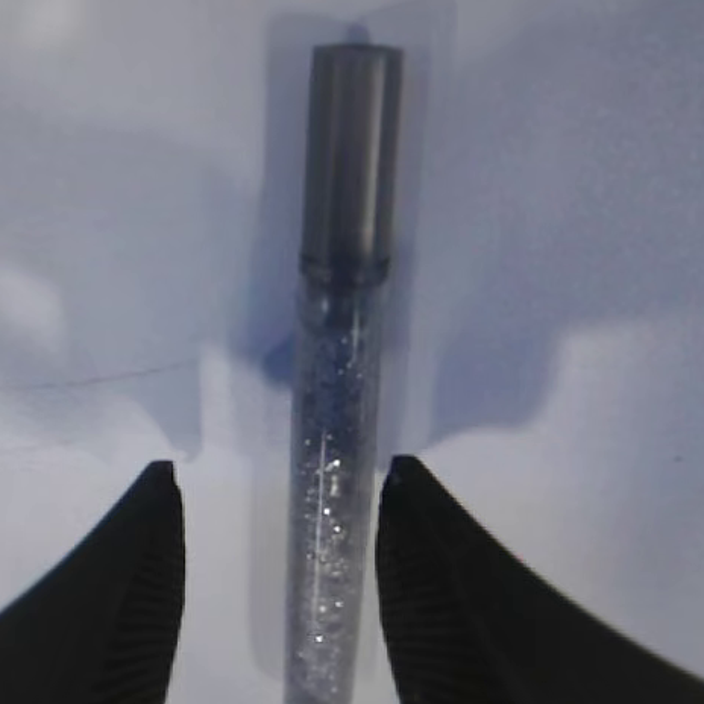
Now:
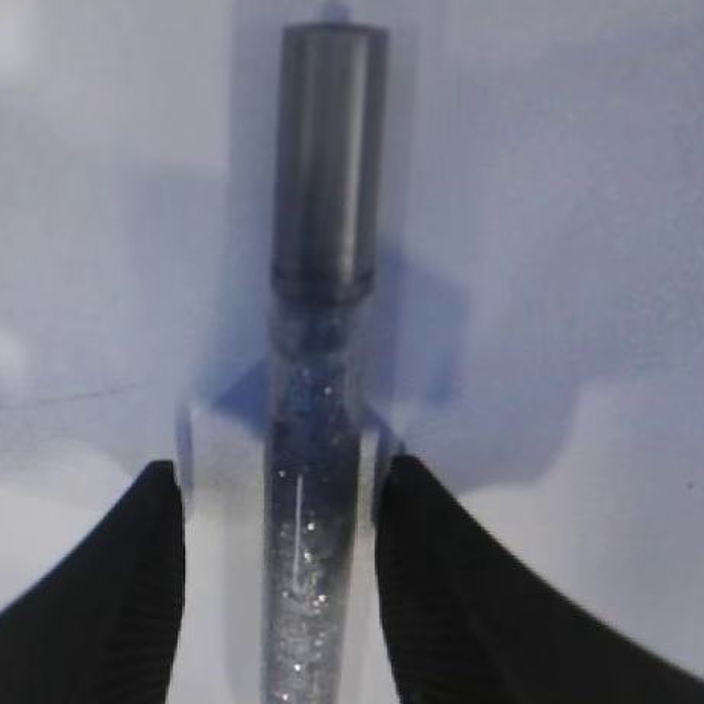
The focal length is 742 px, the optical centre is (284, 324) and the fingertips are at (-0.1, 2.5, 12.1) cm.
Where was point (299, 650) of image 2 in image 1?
[321, 610]
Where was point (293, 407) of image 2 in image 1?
[319, 379]
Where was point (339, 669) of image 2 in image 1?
[357, 631]
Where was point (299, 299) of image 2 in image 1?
[325, 283]
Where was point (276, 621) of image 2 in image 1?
[300, 582]
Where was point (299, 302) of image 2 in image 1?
[324, 285]
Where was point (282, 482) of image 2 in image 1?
[308, 450]
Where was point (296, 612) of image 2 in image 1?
[319, 573]
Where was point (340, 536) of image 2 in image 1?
[359, 501]
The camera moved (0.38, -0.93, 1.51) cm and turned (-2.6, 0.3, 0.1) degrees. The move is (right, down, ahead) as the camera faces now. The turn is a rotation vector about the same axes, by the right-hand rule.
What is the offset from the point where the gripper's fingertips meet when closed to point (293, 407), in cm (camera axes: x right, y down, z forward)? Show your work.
Match in image 1: (319, 379)
Lens distortion: small
Corrected for the turn = (319, 379) rotated by (2.6, -0.3, -0.1) degrees = (315, 345)
Disparity in y = 345 − 407 = -62 px
Pixels from centre = 345 − 324 = 21 px
Depth = (focal length × move down − pixels from centre × move ahead) / disparity = (742 × (-0.93) − 21 × 1.51) / (-62) = (-690.06 − 31.71) / (-62) = -721.77 / (-62) = 11.6 cm
Right of the camera = (x − centre x) × depth / focal length = (293 − 284) × 11.6 / 742 = 0.1 cm
Down from the camera = (y − centre y) × depth / focal length = (407 − 324) × 11.6 / 742 = 1.3 cm
From the fingertips = (right, down, depth) − fingertips = (0.1, 1.3, 11.6) − (-0.1, 2.5, 12.1) = (0.2, -1.2, -0.5) cm
Between the fingers? maybe
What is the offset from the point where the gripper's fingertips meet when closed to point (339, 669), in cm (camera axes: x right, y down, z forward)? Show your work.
Match in image 1: (357, 631)
Lens distortion: small
Corrected for the turn = (357, 631) rotated by (2.6, -0.3, -0.1) degrees = (352, 592)
Disparity in y = 592 − 669 = -77 px
Pixels from centre = 592 − 324 = 268 px
Depth = (focal length × move down − pixels from centre × move ahead) / disparity = (742 × (-0.93) − 268 × 1.51) / (-77) = (-690.06 − 404.68) / (-77) = -1094.74 / (-77) = 14.2 cm
Right of the camera = (x − centre x) × depth / focal length = (339 − 284) × 14.2 / 742 = 1.1 cm
Down from the camera = (y − centre y) × depth / focal length = (669 − 324) × 14.2 / 742 = 6.6 cm
From the fingertips = (right, down, depth) − fingertips = (1.1, 6.6, 14.2) − (-0.1, 2.5, 12.1) = (1.2, 4.1, 2.1) cm
Between the fingers? no
